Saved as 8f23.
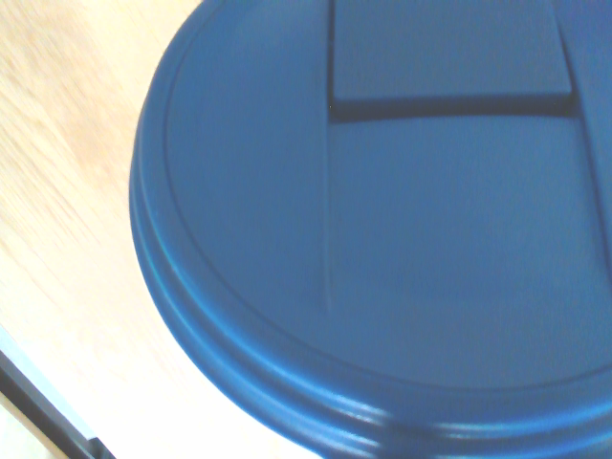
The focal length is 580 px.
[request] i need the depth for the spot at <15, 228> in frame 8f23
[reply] Its depth is about 0.350 m.
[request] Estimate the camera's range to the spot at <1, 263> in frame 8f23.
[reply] Roughly 0.359 m from the viewpoint.
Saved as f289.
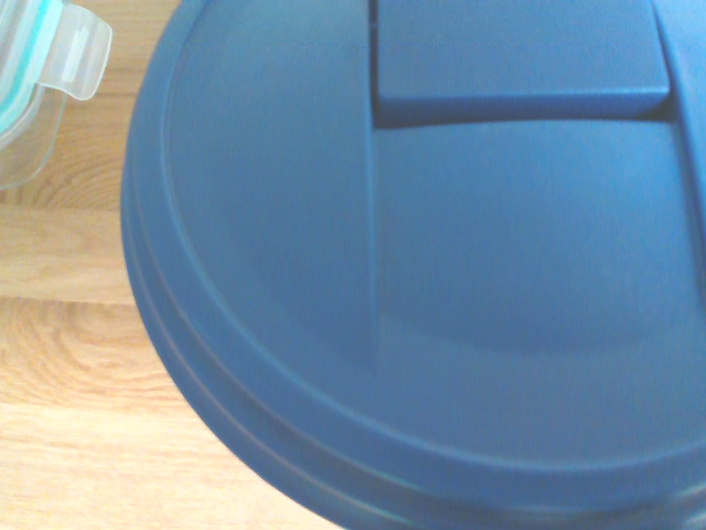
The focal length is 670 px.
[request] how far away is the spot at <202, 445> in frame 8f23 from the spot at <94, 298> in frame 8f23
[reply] My estimate is 0.152 m.
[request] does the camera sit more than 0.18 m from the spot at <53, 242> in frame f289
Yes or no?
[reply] Yes.
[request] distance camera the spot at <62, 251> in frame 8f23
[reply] Depth: 0.361 m.
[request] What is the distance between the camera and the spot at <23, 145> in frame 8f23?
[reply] Maybe 0.328 m.
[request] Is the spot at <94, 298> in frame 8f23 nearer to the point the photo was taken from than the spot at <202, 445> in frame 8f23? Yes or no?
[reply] Yes.
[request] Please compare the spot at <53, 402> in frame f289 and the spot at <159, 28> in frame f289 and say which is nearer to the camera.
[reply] I'd say the spot at <53, 402> in frame f289.
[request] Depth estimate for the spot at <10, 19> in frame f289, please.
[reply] 0.318 m or so.
